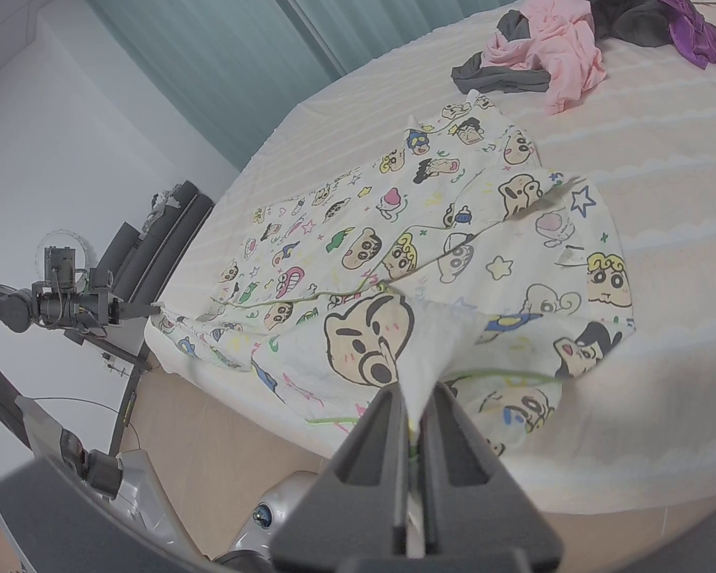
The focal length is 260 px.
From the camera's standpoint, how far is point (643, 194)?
131 mm

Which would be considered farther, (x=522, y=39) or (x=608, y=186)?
(x=522, y=39)

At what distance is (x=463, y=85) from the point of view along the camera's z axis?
0.355 metres

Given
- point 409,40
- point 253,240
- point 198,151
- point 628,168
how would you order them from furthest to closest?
point 198,151 > point 409,40 > point 253,240 > point 628,168

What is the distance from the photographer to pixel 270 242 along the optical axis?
490mm

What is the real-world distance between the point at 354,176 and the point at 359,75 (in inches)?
35.23

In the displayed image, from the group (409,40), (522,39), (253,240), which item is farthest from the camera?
(409,40)

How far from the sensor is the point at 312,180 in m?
0.536

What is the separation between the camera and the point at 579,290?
0.470ft

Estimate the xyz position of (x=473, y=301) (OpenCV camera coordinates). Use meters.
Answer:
(0.091, 0.013, 0.199)

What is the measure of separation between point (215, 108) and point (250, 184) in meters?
1.578

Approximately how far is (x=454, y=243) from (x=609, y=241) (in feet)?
0.432

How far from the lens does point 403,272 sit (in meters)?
0.253

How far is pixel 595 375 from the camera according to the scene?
121mm

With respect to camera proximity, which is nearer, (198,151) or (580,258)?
(580,258)

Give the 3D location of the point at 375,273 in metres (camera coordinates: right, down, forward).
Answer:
(0.017, -0.012, 0.264)

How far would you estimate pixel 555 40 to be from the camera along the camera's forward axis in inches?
7.65

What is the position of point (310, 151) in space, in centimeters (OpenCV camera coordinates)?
(-13.8, -35.9, 66.2)

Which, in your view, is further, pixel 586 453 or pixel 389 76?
pixel 389 76

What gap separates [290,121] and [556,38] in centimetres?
122.1

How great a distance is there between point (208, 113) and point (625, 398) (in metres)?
2.642

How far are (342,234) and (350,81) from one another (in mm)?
1007

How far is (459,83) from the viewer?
1.198ft
